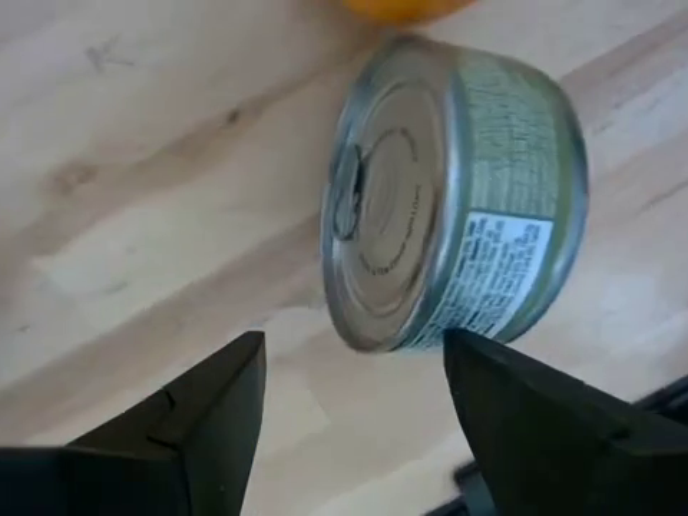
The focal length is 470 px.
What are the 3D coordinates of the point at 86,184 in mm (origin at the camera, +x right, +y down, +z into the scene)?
(-89, -25, 153)

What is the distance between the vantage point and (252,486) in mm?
225

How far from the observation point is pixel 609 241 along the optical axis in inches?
9.21

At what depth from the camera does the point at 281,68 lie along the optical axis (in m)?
0.160

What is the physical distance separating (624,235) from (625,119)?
0.057 meters

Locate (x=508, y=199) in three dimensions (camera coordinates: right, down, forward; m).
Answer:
(0.036, -0.013, 0.104)

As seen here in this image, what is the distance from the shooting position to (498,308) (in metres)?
0.112

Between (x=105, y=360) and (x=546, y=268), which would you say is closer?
(x=546, y=268)

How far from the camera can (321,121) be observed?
0.559 feet

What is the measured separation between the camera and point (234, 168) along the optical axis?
167mm

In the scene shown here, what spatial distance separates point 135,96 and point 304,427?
16.1 cm

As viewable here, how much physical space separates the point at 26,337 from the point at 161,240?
0.063 meters

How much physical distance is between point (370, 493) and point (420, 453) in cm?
3.5

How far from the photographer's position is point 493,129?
0.343 feet

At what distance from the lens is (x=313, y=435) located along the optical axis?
224 millimetres

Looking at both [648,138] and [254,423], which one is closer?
[254,423]

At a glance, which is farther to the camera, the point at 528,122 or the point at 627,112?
the point at 627,112
